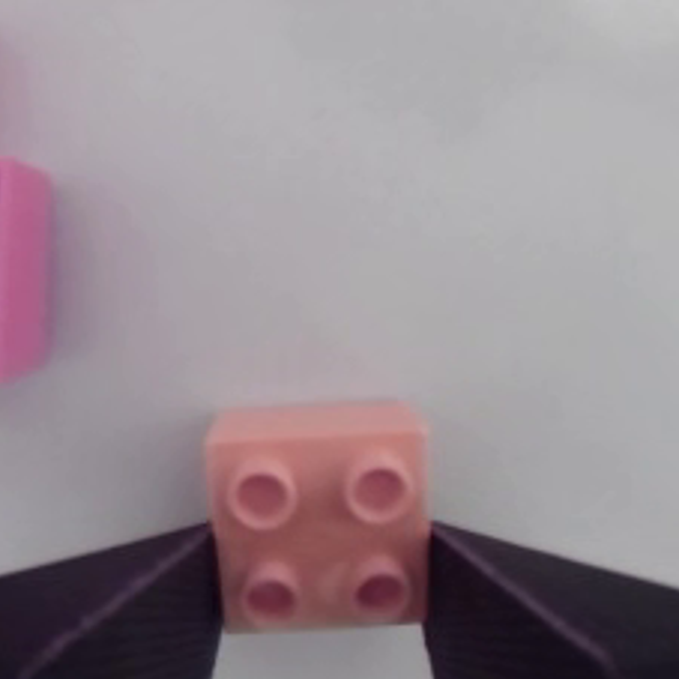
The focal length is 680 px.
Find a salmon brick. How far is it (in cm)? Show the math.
Position in the image: (324, 480)
Edges: (209, 520), (424, 511)
Span in the image = sqrt((424 - 209)^2 + (520 - 511)^2) = 215 px
Physical span ≈ 2.9 cm
Distance from the camera = focal length * physical span / span in the image = 680 * 2.9 / 215 = 9.2 cm
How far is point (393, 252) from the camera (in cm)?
11.0
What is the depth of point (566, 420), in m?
0.12
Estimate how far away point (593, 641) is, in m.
0.05
